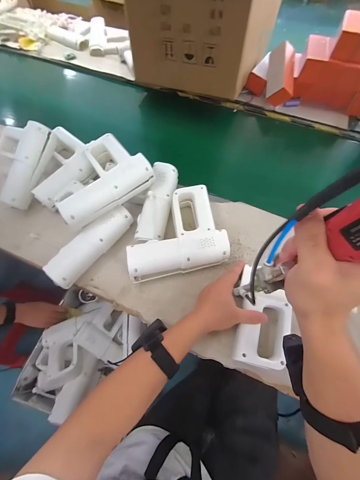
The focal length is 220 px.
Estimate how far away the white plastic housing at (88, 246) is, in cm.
48.9
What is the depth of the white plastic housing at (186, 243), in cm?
49.6
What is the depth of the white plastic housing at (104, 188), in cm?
50.2
